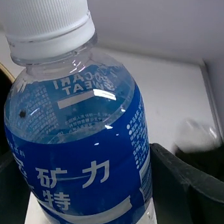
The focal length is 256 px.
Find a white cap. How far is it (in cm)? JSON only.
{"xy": [42, 0], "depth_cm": 7.8}
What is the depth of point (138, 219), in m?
0.120
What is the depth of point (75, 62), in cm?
9.5
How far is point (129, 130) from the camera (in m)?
0.096
